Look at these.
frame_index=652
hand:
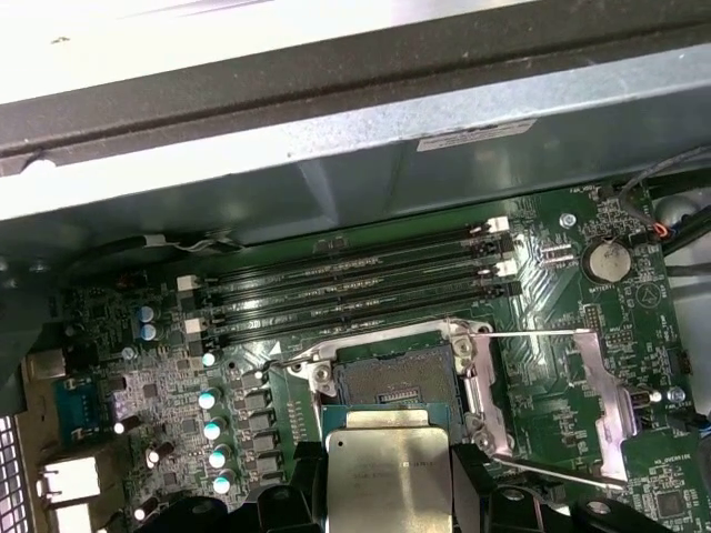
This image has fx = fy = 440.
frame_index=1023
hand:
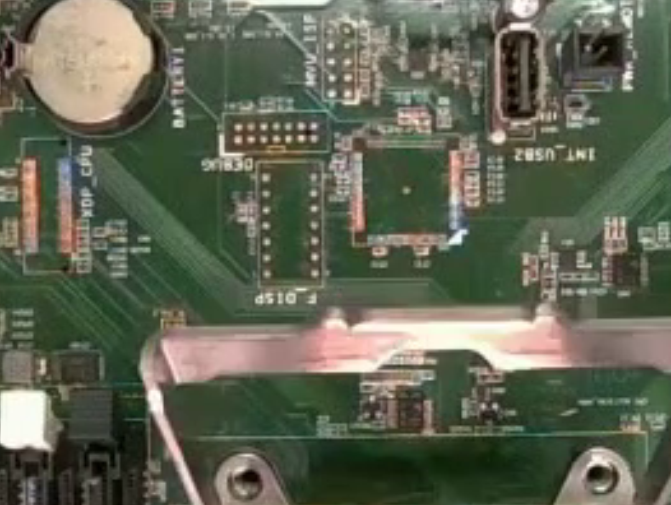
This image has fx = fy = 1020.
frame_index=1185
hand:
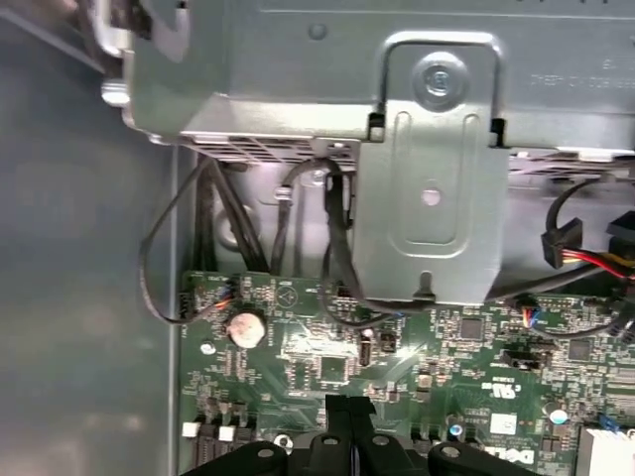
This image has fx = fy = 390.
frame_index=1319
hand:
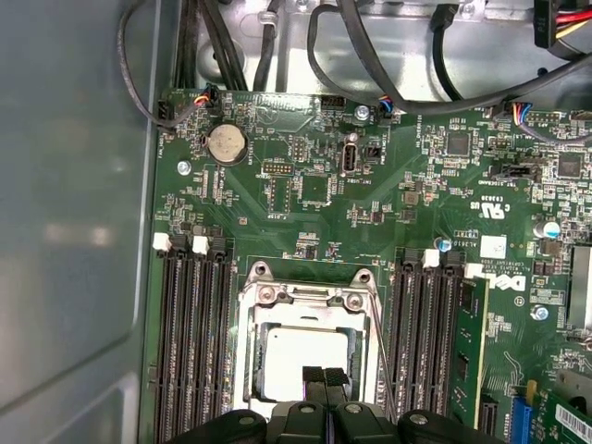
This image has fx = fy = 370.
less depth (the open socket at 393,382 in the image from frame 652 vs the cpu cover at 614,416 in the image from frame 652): The cpu cover.
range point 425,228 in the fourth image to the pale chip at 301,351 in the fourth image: 92 millimeters.
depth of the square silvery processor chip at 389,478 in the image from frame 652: 142 millimeters.
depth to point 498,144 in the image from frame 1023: 159 millimeters.
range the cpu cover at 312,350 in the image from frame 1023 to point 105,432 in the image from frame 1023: 33 millimeters.
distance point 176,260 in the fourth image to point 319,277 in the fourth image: 78 millimeters.
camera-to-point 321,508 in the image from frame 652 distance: 130 millimeters.
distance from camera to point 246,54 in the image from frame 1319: 217 millimeters.
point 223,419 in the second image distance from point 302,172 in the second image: 41 millimeters.
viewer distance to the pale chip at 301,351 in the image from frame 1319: 190 millimeters.
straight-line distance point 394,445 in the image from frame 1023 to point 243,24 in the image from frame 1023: 71 millimeters.
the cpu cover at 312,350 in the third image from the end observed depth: 155 millimeters.
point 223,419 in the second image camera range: 160 millimeters.
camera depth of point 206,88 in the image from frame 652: 71 millimeters.
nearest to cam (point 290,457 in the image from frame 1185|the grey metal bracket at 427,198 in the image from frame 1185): Point 290,457 in the image from frame 1185.
